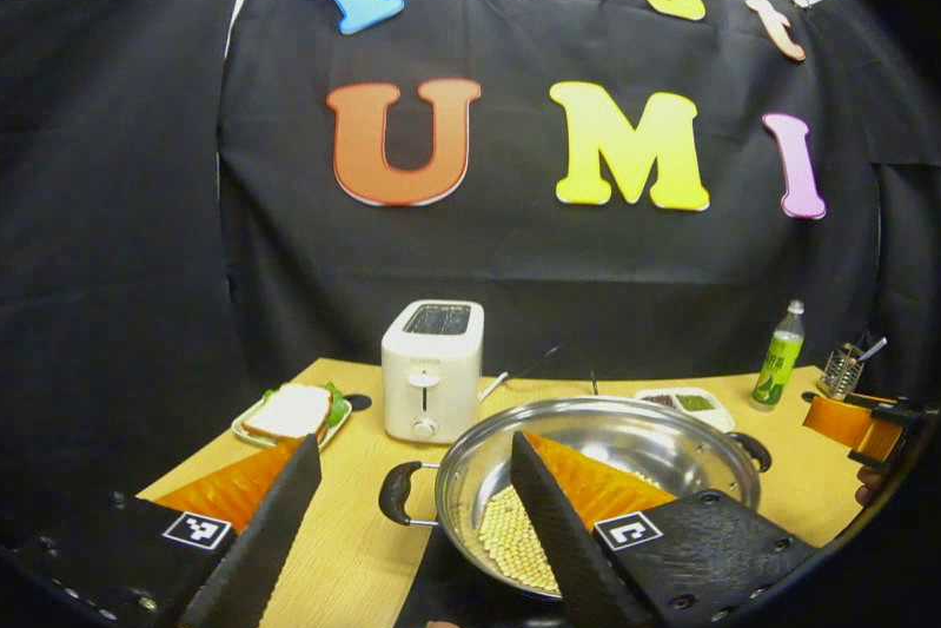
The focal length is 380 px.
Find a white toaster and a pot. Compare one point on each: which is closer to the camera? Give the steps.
White toaster: pixel (431, 341), depth ≈ 42.6 cm
Pot: pixel (656, 443), depth ≈ 29.0 cm
Depths: 29.0 < 42.6
Closer: pot
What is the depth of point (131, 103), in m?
0.489
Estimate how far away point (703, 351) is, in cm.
63.9
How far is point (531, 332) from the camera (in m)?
0.702
